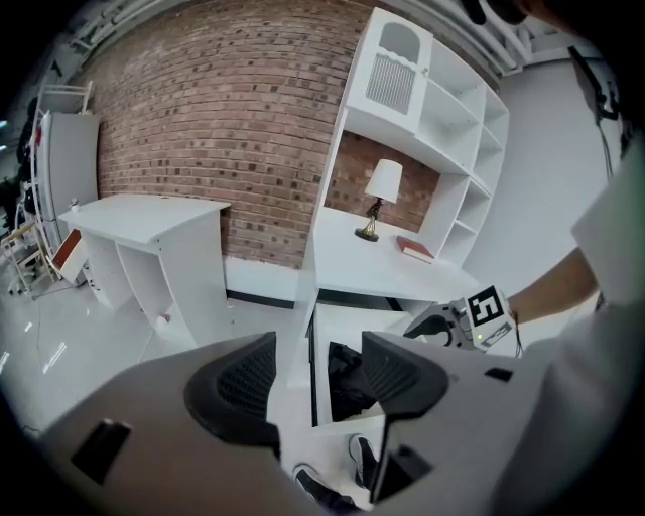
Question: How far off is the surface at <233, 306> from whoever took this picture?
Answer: 108.0 centimetres

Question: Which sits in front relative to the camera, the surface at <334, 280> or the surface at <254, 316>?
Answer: the surface at <334, 280>

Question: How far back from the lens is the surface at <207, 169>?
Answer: 72.0 centimetres

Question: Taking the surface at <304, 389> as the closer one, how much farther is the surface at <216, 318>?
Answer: 21.0 centimetres

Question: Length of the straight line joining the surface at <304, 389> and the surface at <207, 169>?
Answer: 141.6 centimetres

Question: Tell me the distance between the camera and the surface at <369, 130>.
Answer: 57.2 centimetres

